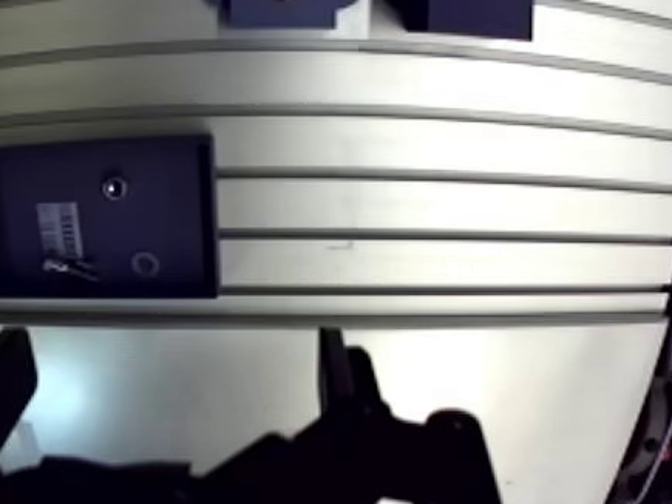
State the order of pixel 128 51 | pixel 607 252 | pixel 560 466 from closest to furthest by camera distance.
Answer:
pixel 128 51, pixel 607 252, pixel 560 466

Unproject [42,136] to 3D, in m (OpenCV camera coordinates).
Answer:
(-0.234, -0.095, 0.428)

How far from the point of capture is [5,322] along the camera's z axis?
46.7cm

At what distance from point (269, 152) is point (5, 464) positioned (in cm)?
42.7

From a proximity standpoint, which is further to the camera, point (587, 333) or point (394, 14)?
point (587, 333)

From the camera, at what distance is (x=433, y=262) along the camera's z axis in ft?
1.622

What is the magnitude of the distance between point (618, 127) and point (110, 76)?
42.3cm

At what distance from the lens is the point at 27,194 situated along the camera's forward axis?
1.434 ft

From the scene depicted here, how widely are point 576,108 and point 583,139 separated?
2.7cm

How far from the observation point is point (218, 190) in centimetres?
45.8

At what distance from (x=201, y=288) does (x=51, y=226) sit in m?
0.137

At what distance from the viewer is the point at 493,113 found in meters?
0.458

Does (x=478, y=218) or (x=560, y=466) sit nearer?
(x=478, y=218)

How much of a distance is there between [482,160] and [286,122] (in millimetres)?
159

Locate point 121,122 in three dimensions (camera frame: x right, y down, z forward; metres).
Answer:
(-0.165, -0.102, 0.431)

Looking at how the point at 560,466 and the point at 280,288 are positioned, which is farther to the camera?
the point at 560,466

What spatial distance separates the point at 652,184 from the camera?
0.489 metres

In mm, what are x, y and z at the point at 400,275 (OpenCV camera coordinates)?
(54, 20, 496)

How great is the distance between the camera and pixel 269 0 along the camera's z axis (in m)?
0.386

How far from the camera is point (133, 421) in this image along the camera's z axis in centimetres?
51.8

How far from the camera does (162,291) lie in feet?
1.539

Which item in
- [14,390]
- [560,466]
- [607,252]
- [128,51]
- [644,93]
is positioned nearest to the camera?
[14,390]

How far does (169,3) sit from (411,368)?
36.4cm
